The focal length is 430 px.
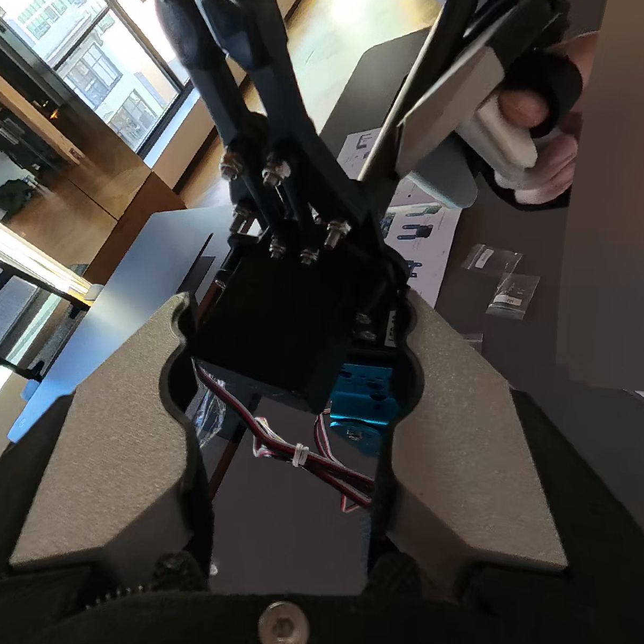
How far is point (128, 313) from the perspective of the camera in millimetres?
1741

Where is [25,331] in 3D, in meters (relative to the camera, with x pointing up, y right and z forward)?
(-0.055, -1.517, 2.110)

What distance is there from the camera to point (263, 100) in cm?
9.4

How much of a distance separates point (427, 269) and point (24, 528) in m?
0.579

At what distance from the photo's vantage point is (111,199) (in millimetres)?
2886

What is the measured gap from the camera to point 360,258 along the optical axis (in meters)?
0.124

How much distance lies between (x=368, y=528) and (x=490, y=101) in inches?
16.23

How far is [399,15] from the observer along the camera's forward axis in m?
3.472

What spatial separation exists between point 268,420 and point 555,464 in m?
0.544

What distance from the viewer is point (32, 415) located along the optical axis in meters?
1.681

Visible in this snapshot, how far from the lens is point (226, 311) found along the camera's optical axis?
0.414 ft

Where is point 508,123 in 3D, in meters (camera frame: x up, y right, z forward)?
(0.087, 0.082, 0.198)

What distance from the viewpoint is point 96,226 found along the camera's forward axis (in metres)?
2.823

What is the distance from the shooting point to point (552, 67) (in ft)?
0.637

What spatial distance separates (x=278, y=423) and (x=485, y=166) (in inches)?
17.01

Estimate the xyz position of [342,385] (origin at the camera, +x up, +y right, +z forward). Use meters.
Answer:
(-0.028, 0.009, 0.189)
